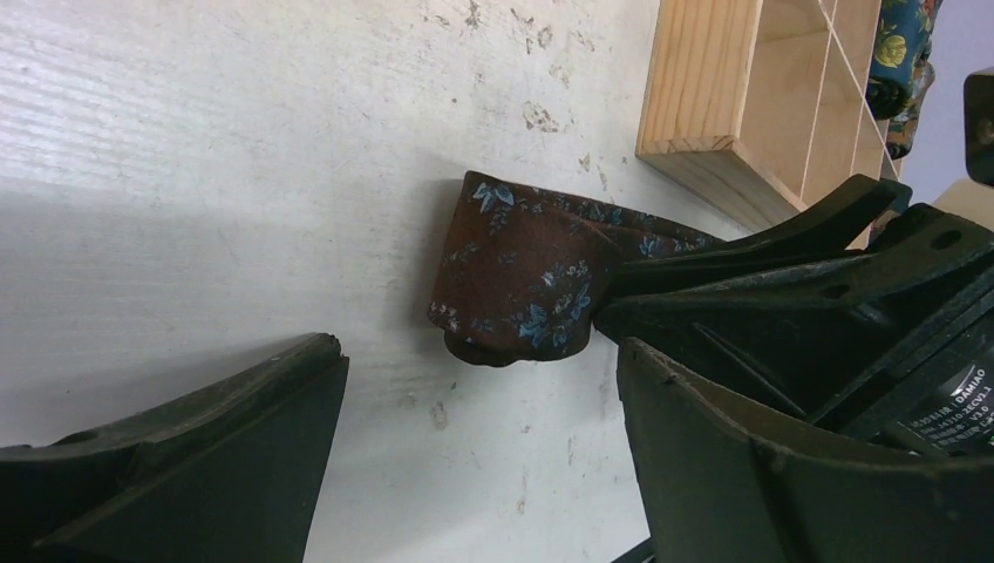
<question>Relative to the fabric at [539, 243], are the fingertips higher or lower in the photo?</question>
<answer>lower</answer>
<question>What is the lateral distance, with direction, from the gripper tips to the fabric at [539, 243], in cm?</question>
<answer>right 1.8 cm</answer>
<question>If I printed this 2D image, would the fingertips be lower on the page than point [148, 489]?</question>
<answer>no</answer>
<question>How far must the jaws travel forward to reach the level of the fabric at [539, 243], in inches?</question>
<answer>0.8 in</answer>
